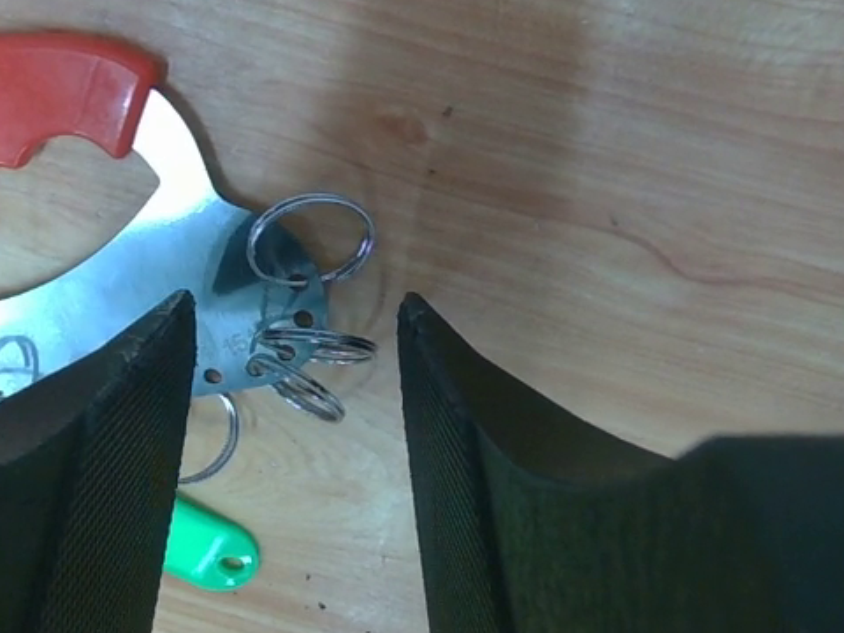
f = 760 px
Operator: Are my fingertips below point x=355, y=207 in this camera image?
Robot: yes
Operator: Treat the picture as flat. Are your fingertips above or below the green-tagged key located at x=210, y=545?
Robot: above
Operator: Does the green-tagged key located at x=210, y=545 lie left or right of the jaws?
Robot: left
